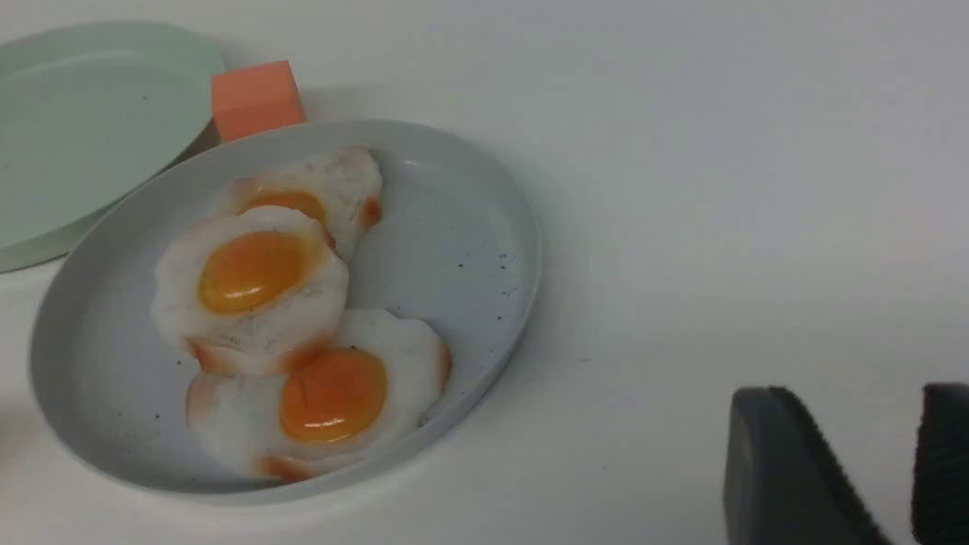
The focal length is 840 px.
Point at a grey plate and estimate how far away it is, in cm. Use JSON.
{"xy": [450, 253], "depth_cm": 33.6}
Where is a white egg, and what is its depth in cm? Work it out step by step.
Location: (268, 439)
Edges: (204, 450), (444, 345)
Span in the image = sqrt((444 - 204)^2 + (450 - 345)^2) = 262 px
Physical span ≈ 8.5 cm
Distance = focal length * physical span / span in the image = 840 * 8.5 / 262 = 27.3 cm
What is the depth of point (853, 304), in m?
0.303
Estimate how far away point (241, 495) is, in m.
0.249
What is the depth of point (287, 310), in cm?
29.8
